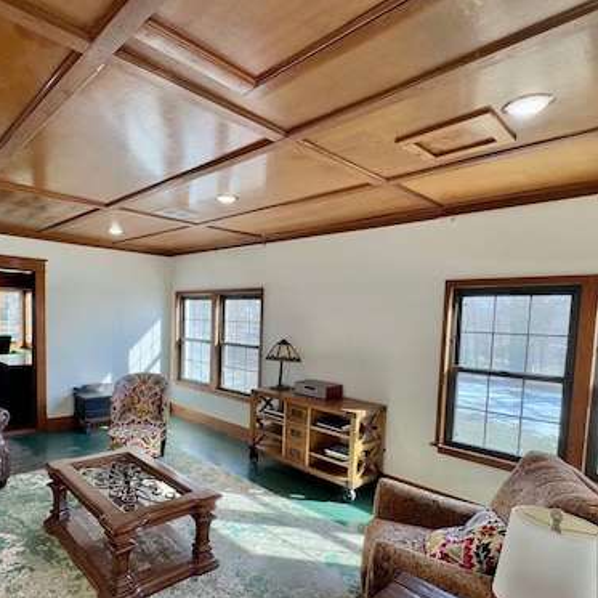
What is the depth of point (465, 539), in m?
1.876
